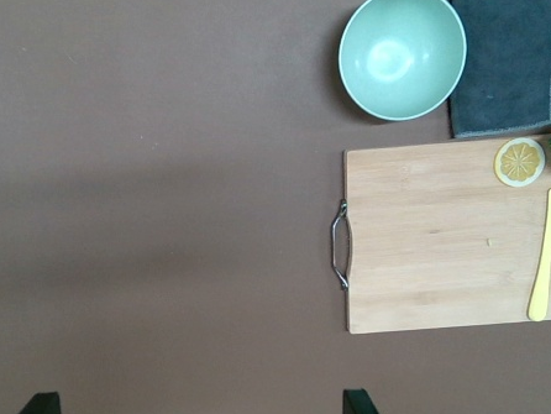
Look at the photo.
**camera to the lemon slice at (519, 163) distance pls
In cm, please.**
approximately 56.1 centimeters

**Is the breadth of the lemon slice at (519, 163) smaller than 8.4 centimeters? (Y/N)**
Y

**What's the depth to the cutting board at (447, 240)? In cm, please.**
approximately 58.7 centimeters

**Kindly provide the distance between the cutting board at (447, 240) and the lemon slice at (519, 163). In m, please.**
approximately 0.121 meters

